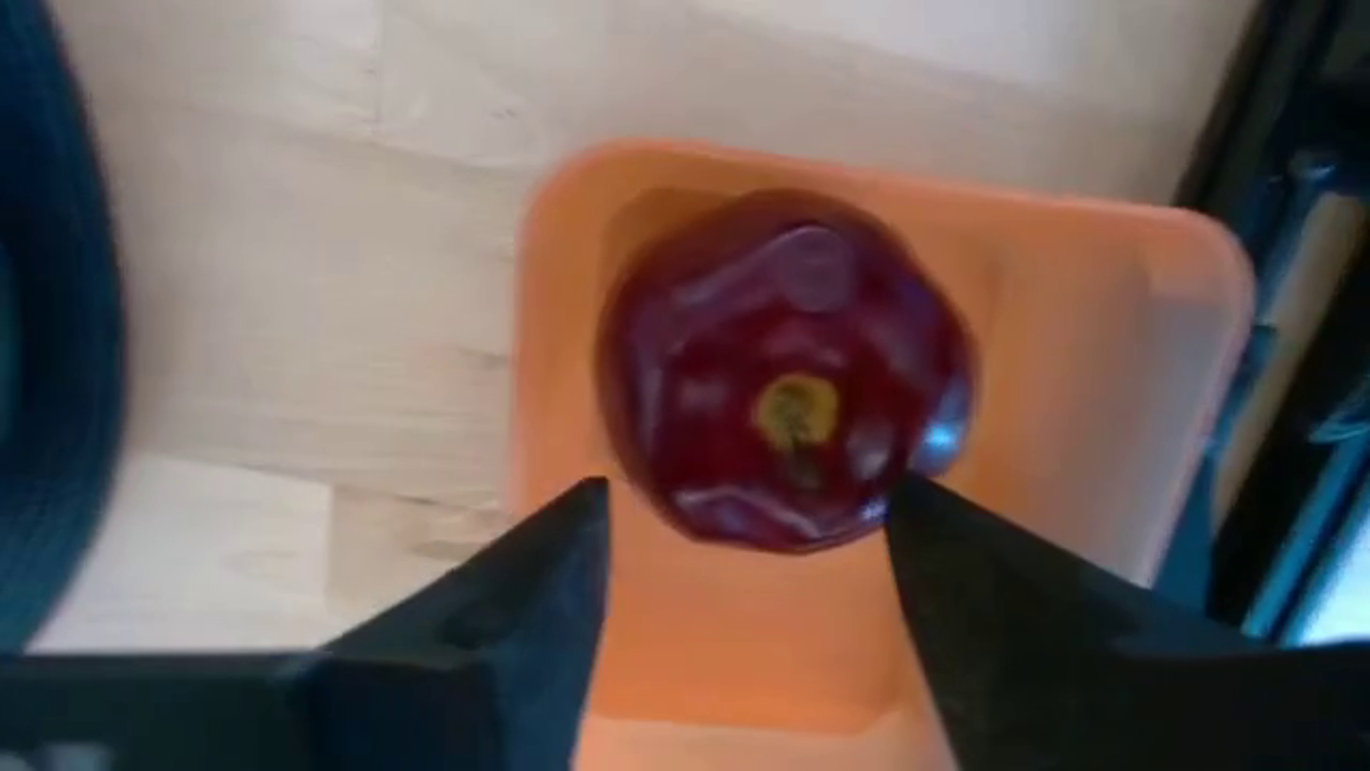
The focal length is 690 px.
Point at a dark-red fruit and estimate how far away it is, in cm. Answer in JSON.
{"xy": [790, 369], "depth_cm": 10.9}
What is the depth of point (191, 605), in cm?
21.3
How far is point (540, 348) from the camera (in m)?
0.19
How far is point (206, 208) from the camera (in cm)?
17.4
